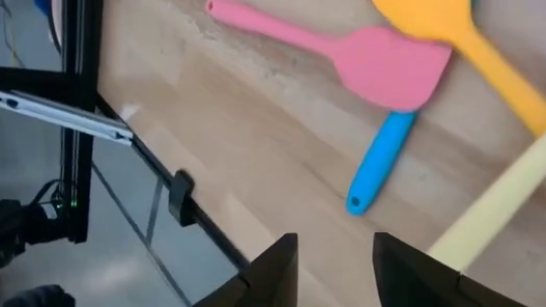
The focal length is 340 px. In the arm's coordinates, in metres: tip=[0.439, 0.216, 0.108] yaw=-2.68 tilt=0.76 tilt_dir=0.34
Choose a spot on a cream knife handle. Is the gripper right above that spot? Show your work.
Cream knife handle: pixel (471, 232)
Going straight down, the gripper lands at: (455, 185)
Gap right in the picture ≈ 0.017 m
Gap up in the picture ≈ -0.017 m
Picture right, in the arm's axes = (cos(yaw), sin(yaw)) = (cos(-2.68), sin(-2.68)) = (-0.895, -0.445)
Picture up, in the arm's axes = (-sin(yaw), cos(yaw)) = (0.445, -0.895)
Move = gap right × picture right + gap up × picture up = 0.017 × (-0.895, -0.445) + (-0.017) × (0.445, -0.895) = (-0.023, 0.008) m
New position = tip + move = (0.439, 0.216) + (-0.023, 0.008) = (0.416, 0.224) m
Length of the move = √((-0.023)² + 0.008²) = 0.024 m
Lined up (within 0.02 m)? 0.024 ≥ 0.02, so no
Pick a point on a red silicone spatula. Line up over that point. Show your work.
Red silicone spatula: pixel (389, 65)
Going straight down, the gripper lands at: (455, 185)
Gap right in the picture ≈ -0.040 m
Gap up in the picture ≈ 0.063 m
Picture right, in the arm's axes = (cos(yaw), sin(yaw)) = (cos(-2.68), sin(-2.68)) = (-0.895, -0.445)
Picture up, in the arm's axes = (-sin(yaw), cos(yaw)) = (0.445, -0.895)
Move = gap right × picture right + gap up × picture up = -0.040 × (-0.895, -0.445) + 0.063 × (0.445, -0.895) = (0.064, -0.039) m
New position = tip + move = (0.439, 0.216) + (0.064, -0.039) = (0.503, 0.177) m
Length of the move = √(0.064² + (-0.039)²) = 0.075 m
Already lined up (within 0.02 m)? 0.075 ≥ 0.02, so no
